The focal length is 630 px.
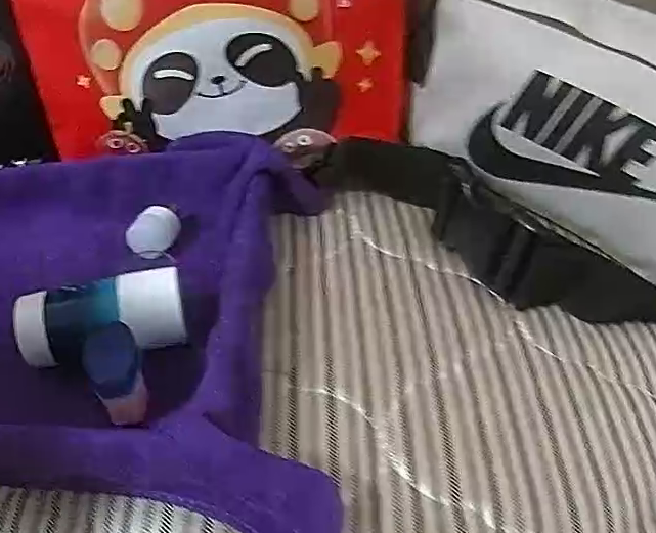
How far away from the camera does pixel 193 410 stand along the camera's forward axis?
212 millimetres

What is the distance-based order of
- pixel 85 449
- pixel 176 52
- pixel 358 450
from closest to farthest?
1. pixel 85 449
2. pixel 358 450
3. pixel 176 52

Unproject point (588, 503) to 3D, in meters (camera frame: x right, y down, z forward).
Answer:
(0.109, 0.087, 0.227)

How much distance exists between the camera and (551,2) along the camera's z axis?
0.999 ft

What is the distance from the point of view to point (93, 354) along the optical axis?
235 mm

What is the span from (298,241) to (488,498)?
182 millimetres

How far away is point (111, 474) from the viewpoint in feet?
0.679

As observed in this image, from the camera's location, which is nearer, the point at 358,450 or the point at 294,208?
the point at 358,450

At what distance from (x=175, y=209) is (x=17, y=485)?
0.188 m

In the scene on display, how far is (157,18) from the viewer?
346 mm

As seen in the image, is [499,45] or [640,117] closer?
[640,117]

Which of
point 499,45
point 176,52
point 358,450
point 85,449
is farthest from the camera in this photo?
point 176,52

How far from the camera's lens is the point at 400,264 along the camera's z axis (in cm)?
34.2

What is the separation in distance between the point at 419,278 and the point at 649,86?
16.5cm

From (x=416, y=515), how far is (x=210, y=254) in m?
0.180

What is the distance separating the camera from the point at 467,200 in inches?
12.93

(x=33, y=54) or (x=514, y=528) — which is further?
(x=33, y=54)

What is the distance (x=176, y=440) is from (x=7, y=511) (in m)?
0.088

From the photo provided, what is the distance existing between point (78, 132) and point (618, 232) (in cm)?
32.9

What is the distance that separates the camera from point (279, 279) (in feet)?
1.083

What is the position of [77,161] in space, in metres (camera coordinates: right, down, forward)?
(-0.149, -0.072, 0.367)

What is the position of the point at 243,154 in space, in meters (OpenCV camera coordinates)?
(-0.046, -0.065, 0.356)

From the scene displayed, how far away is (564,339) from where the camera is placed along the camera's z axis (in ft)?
0.995
